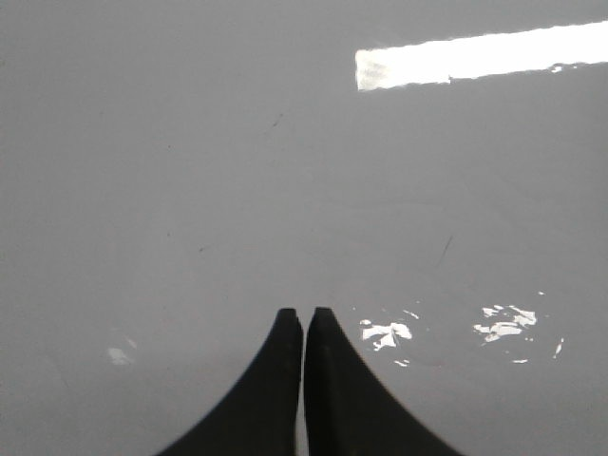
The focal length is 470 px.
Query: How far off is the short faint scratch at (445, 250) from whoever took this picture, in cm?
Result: about 21.7 cm
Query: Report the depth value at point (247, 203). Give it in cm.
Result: about 23.2 cm
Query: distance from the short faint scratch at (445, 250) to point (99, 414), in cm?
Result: about 17.1 cm
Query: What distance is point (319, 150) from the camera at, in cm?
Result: about 23.7 cm
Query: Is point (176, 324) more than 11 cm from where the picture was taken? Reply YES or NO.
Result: YES
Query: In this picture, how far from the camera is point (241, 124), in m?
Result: about 0.245 m
